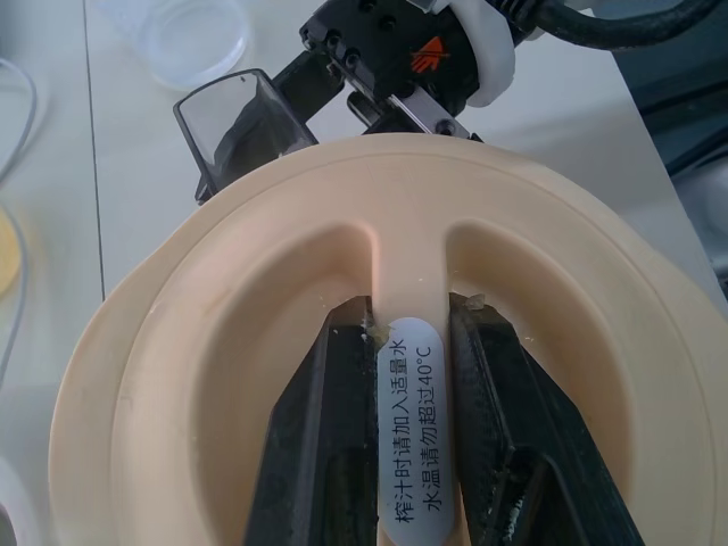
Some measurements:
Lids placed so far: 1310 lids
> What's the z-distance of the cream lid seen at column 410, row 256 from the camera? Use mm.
~98 mm
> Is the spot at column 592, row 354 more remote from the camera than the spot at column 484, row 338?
Yes
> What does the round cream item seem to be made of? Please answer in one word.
Plastic
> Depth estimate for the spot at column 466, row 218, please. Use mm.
~105 mm
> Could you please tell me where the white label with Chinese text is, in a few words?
On the lid's central ridge
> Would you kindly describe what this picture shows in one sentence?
A black gripper holds the raised central ridge of a round cream lid with a Chinese label, while another robotic gripper is visible behind it over a white surface.
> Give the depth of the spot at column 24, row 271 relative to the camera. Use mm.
~327 mm
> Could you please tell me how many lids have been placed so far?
1310 lids
